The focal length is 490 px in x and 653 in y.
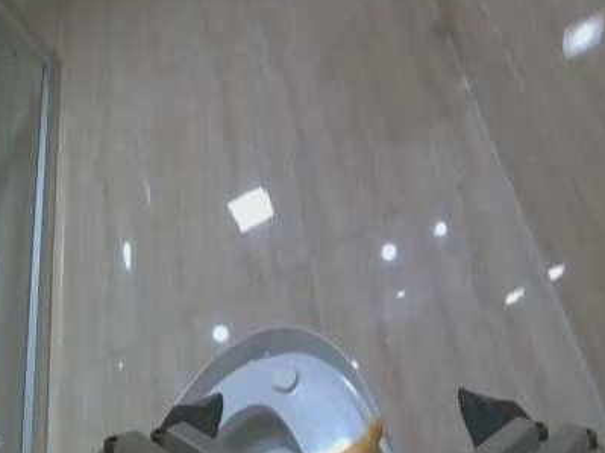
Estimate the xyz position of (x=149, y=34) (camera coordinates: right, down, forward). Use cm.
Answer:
(-45.0, -42.6, 150.1)

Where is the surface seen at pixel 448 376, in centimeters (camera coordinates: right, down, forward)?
(25.0, 19.2, 81.7)

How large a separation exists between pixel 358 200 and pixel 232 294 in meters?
0.310

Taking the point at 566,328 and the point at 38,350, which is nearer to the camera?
the point at 566,328

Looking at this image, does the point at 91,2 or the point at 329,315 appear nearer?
the point at 329,315

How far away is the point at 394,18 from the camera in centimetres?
120.1

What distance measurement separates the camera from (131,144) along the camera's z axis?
1353 mm

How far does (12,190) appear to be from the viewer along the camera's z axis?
4.244ft

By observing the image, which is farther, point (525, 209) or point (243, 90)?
point (243, 90)

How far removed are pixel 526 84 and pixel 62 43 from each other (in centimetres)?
145.3

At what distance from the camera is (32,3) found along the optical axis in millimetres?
1763

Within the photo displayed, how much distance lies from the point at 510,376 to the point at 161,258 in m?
0.789

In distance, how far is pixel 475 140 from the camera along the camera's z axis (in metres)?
0.998

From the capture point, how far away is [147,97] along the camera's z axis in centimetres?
140.0

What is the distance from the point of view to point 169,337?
108.4 centimetres

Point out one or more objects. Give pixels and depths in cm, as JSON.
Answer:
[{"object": "lid", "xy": [282, 373], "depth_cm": 62.8}]

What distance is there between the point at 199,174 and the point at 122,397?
429 mm

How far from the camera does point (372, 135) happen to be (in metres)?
1.094
